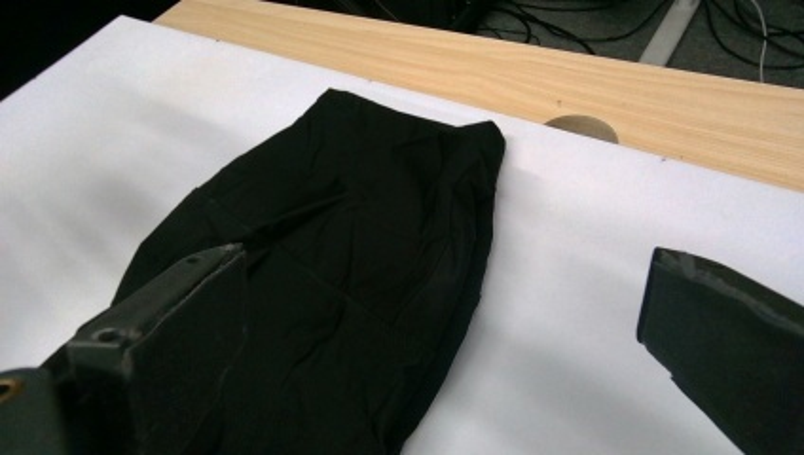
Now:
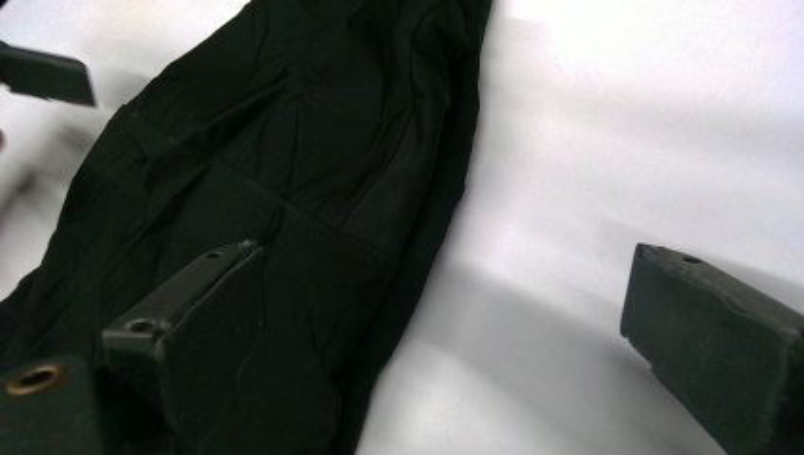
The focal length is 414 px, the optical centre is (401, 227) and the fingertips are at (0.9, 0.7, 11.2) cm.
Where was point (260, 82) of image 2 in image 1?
[317, 185]
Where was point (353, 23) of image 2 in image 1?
[398, 152]
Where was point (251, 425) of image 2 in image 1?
out of view
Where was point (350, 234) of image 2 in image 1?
[400, 329]
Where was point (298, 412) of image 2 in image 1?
out of view
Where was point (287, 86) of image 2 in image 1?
[345, 198]
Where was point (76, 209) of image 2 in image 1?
[144, 271]
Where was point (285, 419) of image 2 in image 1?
out of view
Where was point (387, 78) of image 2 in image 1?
[429, 209]
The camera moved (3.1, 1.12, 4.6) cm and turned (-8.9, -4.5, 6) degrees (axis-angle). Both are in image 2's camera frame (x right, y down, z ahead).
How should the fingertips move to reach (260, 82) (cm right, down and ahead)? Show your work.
Same point in image 1: (317, 185)
Lens distortion: small
Without the rotation = (317, 185) rotated by (8.9, 4.5, -6) degrees = (341, 127)
Shift in x = 341 - 260 = 81 px
Pixels from centre = 341 - 401 = -60 px
Depth = (focal length * move right - pixels from centre * move ahead) / shift = (414 * 3.1 - (-60) * 4.6) / 81 = (1283.4 - (-276)) / 81 = 1559.4 / 81 = 19.3 cm
Right of the camera = (x - centre x) * depth / focal length = (260 - 401) * 19.3 / 414 = -6.6 cm
Down from the camera = (y - centre y) * depth / focal length = (82 - 227) * 19.3 / 414 = -6.8 cm
Offset = (right, down, depth) - fingertips = (-6.6, -6.8, 19.3) - (0.9, 0.7, 11.2) = (-7.5, -7.5, 8.1) cm
Is that point where the fingertips would close? no
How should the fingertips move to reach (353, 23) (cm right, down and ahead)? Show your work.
Same point in image 1: (398, 152)
Lens distortion: small
Without the rotation = (398, 152) rotated by (8.9, 4.5, -6) degrees = (419, 82)
Shift in x = 419 - 353 = 66 px
Pixels from centre = 419 - 401 = 18 px
Depth = (focal length * move right - pixels from centre * move ahead) / shift = (414 * 3.1 - 18 * 4.6) / 66 = (1283.4 - 82.8) / 66 = 1200.6 / 66 = 18.2 cm
Right of the camera = (x - centre x) * depth / focal length = (353 - 401) * 18.2 / 414 = -2.1 cm
Down from the camera = (y - centre y) * depth / focal length = (23 - 227) * 18.2 / 414 = -9.0 cm
Offset = (right, down, depth) - fingertips = (-2.1, -9.0, 18.2) - (0.9, 0.7, 11.2) = (-3.0, -9.7, 7.0) cm
Is that point where the fingertips would close? no
